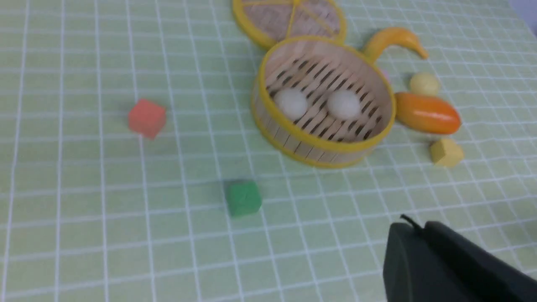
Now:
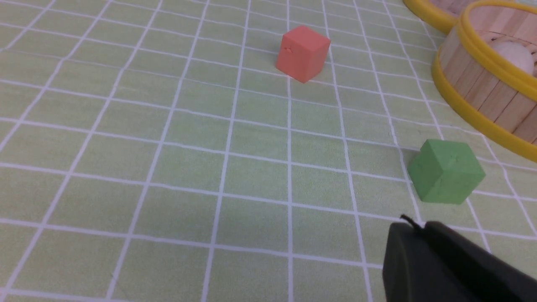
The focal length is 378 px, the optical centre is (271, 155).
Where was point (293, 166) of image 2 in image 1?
[149, 214]
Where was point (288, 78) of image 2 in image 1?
[140, 137]
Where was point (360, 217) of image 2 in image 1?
[194, 239]
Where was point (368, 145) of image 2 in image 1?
[200, 184]
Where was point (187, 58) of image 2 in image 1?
[58, 139]
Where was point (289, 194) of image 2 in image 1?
[148, 236]
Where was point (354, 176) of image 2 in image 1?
[190, 211]
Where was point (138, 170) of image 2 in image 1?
[46, 249]
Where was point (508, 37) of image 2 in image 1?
[306, 56]
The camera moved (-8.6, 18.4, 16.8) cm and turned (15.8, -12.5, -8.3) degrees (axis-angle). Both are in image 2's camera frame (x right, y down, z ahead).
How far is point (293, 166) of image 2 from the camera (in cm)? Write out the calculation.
Same point in image 1: (149, 214)
Lens distortion: small
With the camera's turn undone = (149, 214) rotated by (-15.8, 12.5, 8.3) degrees = (215, 309)
Parallax in y = 309 − 166 = 143 px
Pixels from centre = 309 − 155 = 154 px
Depth = (focal length × move down − pixels from centre × move ahead) ÷ parallax = (378 × 18.4 − 154 × 16.8) ÷ 143 = (6955.2 − 2587.2) ÷ 143 = 4368 ÷ 143 = 30.5 cm
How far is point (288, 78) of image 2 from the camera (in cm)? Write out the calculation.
Same point in image 1: (140, 137)
Lens distortion: small
With the camera's turn undone = (140, 137) rotated by (-15.8, 12.5, 8.3) degrees = (222, 229)
Parallax in y = 229 − 78 = 151 px
Pixels from centre = 229 − 155 = 74 px
Depth = (focal length × move down − pixels from centre × move ahead) ÷ parallax = (378 × 18.4 − 74 × 16.8) ÷ 151 = (6955.2 − 1243.2) ÷ 151 = 5712 ÷ 151 = 37.8 cm
